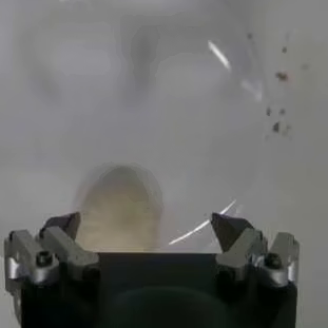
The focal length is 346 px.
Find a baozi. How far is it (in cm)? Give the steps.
Position in the image: (120, 207)
Endpoints: (79, 209), (162, 209)
Size in pixels = 162 - 79 = 83 px
Physical size ≈ 8.3 cm
Depth = focal length * physical size / size in pixels = 346 * 8.3 / 83 = 34.6 cm
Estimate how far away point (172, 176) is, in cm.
35.4
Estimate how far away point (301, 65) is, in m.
0.380
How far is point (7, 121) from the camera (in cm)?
32.2
